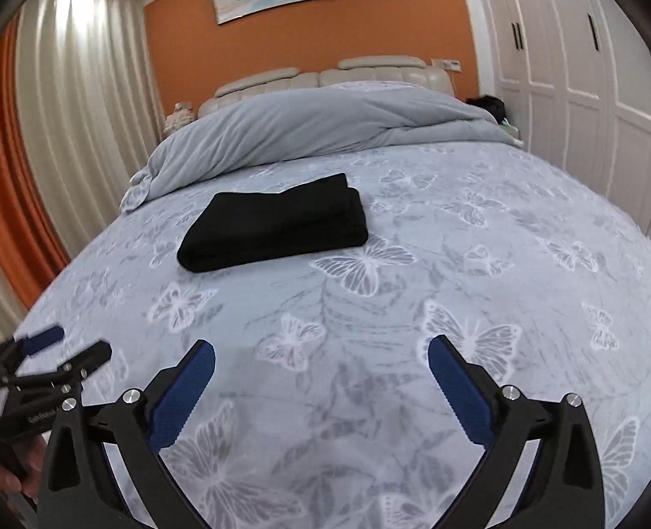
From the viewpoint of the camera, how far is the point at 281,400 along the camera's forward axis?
20.9 centimetres

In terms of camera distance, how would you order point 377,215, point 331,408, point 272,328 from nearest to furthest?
1. point 331,408
2. point 272,328
3. point 377,215

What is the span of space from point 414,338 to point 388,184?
0.42m

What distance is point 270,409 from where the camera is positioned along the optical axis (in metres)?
0.20

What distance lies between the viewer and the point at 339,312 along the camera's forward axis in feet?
0.93

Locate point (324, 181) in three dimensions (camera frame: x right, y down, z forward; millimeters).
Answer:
(-2, -151, 465)

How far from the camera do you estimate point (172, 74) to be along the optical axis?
1556 mm

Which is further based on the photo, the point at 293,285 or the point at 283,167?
the point at 283,167

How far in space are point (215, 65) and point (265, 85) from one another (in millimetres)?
598

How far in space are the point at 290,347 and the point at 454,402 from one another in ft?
0.65

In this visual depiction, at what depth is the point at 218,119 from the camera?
0.81 meters

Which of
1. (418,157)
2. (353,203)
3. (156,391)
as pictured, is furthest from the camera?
(418,157)

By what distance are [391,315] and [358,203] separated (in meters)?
0.21

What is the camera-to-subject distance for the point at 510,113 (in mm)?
1411

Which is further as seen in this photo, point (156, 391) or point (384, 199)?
point (384, 199)

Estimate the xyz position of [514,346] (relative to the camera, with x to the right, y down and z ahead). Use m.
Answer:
(0.189, 0.082, 0.204)

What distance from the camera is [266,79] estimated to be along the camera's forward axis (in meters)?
1.49

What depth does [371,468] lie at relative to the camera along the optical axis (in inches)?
5.89

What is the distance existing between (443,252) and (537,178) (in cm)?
51.9

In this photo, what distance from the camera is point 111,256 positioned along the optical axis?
0.53 m

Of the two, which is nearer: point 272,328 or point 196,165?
point 272,328

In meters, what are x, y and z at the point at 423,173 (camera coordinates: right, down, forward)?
(0.252, -0.231, 0.612)

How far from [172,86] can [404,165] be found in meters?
2.24
